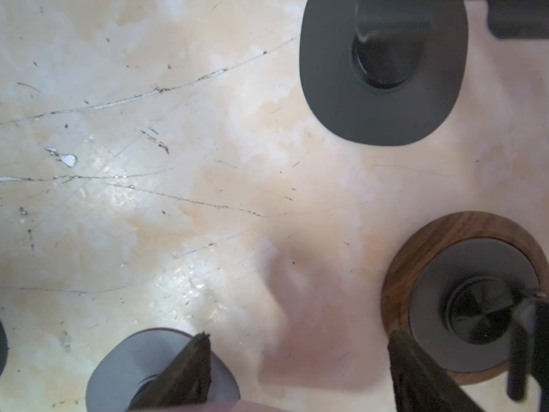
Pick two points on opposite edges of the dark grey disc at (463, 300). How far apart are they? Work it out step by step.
Physical span ≈ 4.5 cm
Edge pixels: (417, 280), (503, 318)
Span in the image = √((503 − 417)² + (318 − 280)²) = 94 px
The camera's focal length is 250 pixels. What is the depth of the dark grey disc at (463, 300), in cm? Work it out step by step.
Depth = focal length × physical span / span in the image = 250 × 4.5 / 94 = 12.0 cm
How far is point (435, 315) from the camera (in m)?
0.129
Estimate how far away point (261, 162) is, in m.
0.126
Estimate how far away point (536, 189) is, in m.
0.132
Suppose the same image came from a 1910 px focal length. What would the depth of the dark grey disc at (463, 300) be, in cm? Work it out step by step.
Depth = focal length × physical span / span in the image = 1910 × 4.5 / 94 = 91.4 cm
